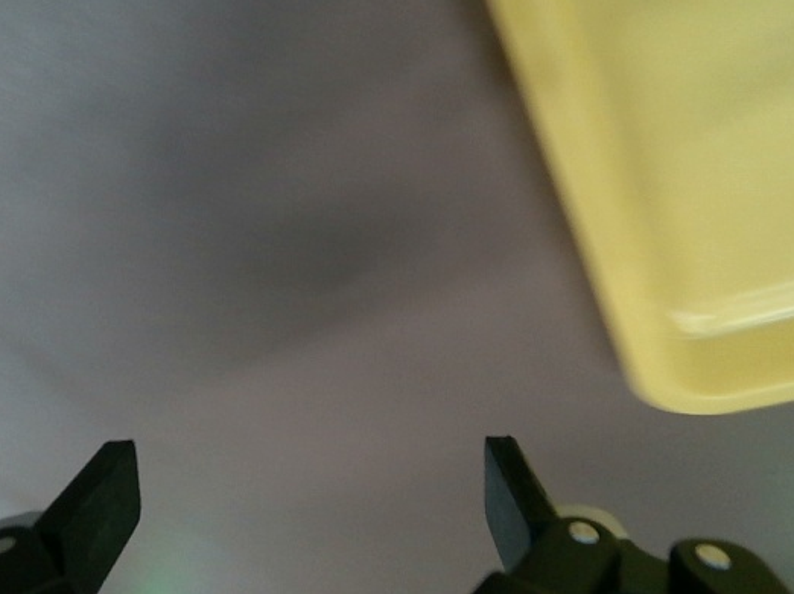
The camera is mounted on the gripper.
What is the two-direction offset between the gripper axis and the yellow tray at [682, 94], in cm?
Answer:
13.5 cm right, 10.5 cm up
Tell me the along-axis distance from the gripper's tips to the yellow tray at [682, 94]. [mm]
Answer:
66 mm
